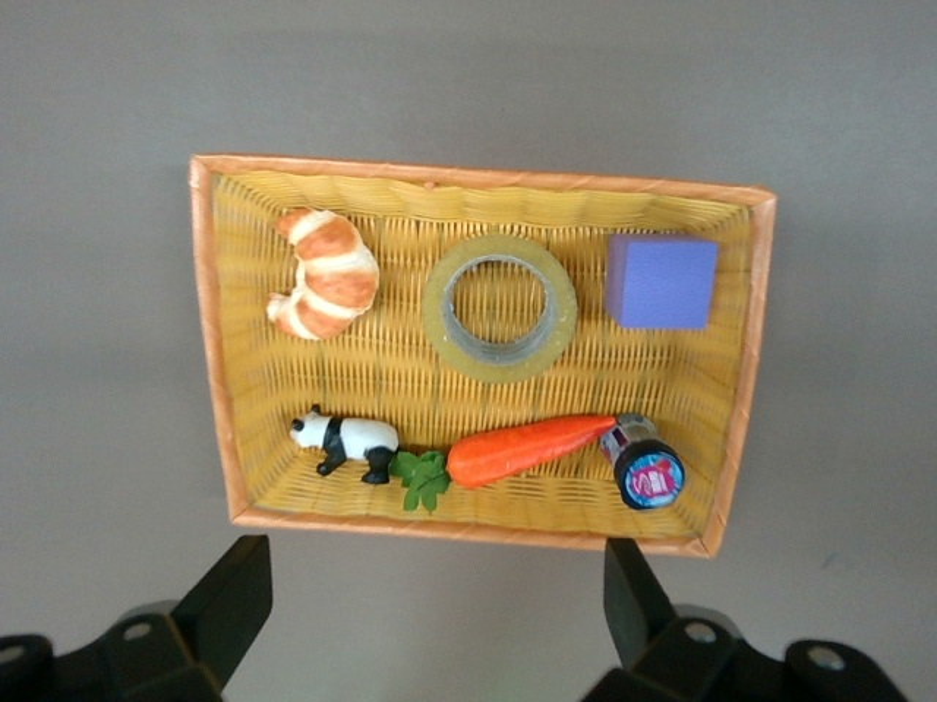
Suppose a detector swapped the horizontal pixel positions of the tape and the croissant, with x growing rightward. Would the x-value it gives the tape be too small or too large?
too small
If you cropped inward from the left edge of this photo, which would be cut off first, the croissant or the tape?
the croissant
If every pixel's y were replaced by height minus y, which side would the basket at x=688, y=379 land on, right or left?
right
